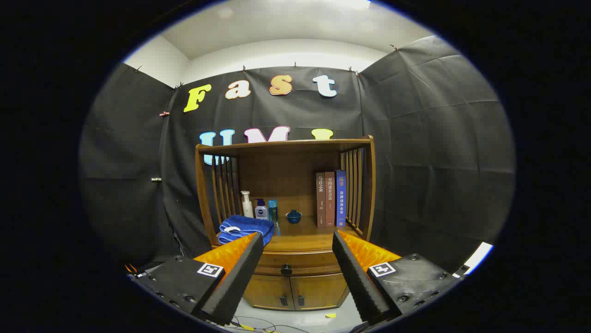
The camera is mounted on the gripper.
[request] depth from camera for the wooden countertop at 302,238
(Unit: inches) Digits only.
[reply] 20.3
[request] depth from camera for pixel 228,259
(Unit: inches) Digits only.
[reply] 3.4
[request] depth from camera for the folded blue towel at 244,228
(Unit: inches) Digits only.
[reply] 18.9
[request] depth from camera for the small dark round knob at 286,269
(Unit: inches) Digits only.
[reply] 15.7
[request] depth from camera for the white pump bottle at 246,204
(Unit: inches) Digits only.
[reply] 25.0
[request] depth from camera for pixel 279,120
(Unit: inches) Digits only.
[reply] 43.6
